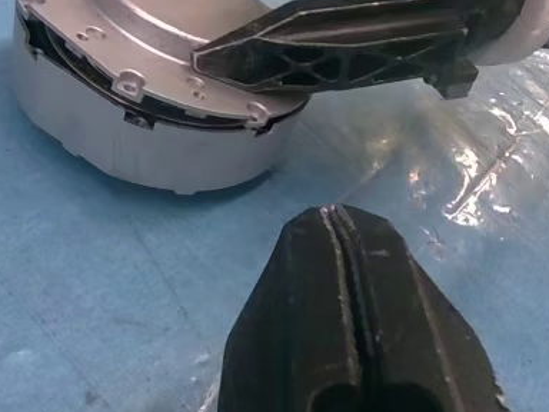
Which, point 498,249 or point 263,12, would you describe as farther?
point 498,249

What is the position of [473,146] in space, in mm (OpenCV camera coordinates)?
(90, -27, 254)

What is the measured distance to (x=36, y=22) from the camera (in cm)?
14.2

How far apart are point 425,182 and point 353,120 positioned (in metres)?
0.04

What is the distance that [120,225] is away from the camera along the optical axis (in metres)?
0.16

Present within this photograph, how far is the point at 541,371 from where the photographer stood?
6.93 inches

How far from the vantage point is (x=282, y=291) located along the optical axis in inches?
2.75

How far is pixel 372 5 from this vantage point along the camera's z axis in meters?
0.15

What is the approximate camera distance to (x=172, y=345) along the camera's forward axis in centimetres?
14.1

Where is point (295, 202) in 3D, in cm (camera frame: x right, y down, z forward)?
(0.7, -0.1, 19.0)

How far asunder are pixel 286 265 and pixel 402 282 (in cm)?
1.5

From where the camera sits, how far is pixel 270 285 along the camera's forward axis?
0.243 ft

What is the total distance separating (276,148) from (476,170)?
11.0cm

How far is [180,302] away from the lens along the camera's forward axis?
0.15 metres

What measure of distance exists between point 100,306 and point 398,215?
0.360ft

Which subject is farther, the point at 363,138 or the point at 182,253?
the point at 363,138

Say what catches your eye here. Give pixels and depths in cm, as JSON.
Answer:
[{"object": "motor housing", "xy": [120, 135], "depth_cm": 14.9}, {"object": "lid", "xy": [146, 12], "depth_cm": 14.5}]

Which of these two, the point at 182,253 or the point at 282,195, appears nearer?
the point at 182,253
